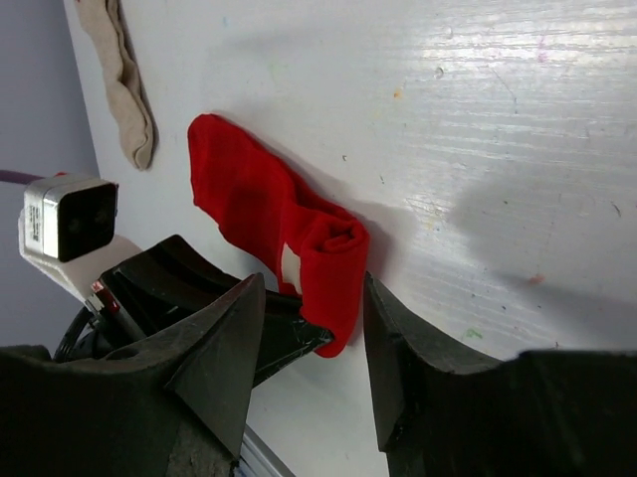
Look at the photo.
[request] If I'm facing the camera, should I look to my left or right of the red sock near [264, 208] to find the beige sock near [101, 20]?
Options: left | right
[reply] right
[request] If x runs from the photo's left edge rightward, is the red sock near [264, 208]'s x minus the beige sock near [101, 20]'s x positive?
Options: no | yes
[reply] yes
